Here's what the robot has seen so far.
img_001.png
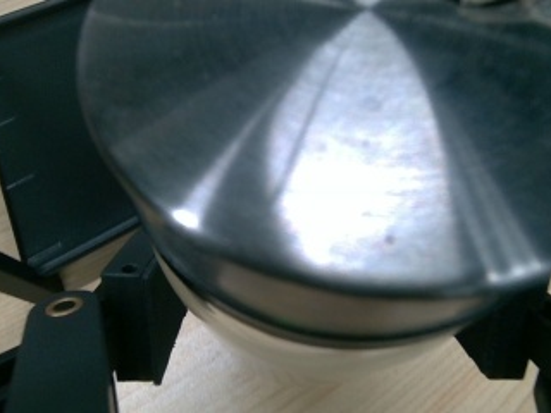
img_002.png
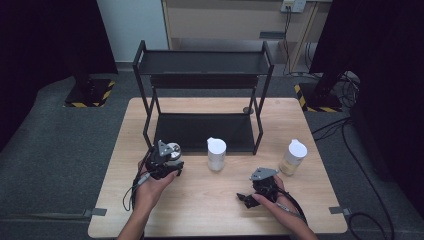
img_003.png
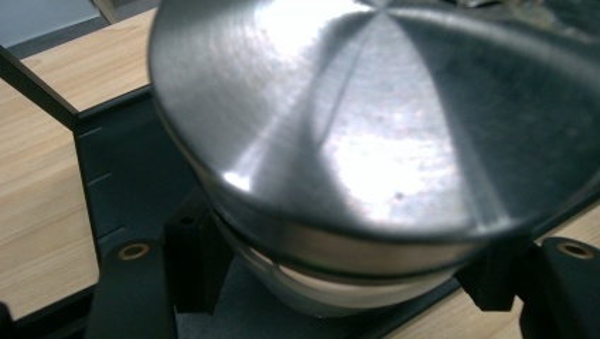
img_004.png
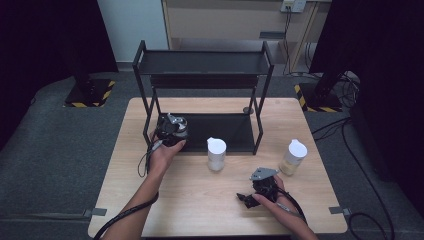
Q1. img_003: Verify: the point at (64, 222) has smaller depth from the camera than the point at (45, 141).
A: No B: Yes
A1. B

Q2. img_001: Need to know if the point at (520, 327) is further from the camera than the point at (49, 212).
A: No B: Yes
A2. A

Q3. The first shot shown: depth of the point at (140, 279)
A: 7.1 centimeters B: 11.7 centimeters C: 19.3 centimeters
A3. A

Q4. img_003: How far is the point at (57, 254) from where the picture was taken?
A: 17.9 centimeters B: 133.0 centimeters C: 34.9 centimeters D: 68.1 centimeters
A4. A

